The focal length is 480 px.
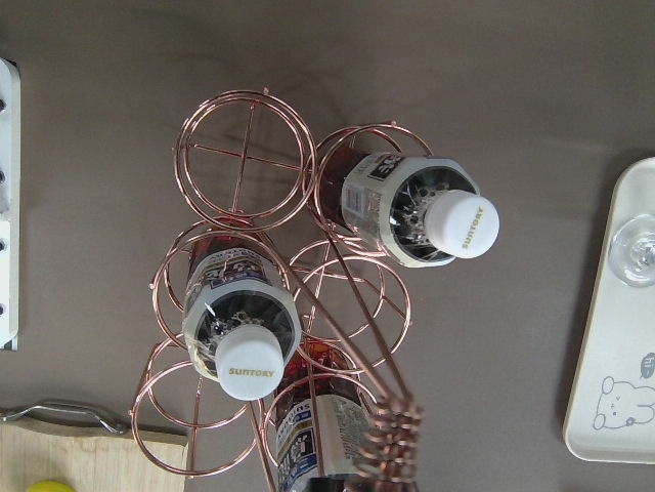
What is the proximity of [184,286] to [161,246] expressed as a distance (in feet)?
0.14

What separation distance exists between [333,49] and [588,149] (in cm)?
24.3

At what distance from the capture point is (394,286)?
0.45m

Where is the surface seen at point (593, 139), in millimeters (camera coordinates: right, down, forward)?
(236, -97, 423)

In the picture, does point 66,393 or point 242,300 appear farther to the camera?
point 66,393

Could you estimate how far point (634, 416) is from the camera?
48.4cm

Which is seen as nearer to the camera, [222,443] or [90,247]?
[90,247]

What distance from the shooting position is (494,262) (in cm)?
44.4

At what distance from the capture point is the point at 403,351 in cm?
45.9

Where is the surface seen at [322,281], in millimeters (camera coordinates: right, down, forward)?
(-5, 30, 441)

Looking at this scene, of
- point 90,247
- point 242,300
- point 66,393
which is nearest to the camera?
point 242,300

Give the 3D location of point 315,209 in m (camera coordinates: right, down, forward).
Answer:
(-0.010, -0.033, 0.404)

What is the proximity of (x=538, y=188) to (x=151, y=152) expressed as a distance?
34.4 cm

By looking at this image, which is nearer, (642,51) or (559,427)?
(642,51)

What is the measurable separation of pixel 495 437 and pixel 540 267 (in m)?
0.18

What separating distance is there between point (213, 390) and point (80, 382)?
0.13 metres

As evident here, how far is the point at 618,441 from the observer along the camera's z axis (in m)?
0.49

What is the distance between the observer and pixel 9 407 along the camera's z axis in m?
0.45

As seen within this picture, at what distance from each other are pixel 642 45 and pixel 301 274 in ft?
1.17

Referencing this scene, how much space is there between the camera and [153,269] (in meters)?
0.43

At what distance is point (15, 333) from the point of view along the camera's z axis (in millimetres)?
437

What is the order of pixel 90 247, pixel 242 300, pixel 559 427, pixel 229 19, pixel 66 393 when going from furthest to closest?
pixel 559 427
pixel 66 393
pixel 90 247
pixel 229 19
pixel 242 300

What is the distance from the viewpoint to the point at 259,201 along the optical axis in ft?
1.39
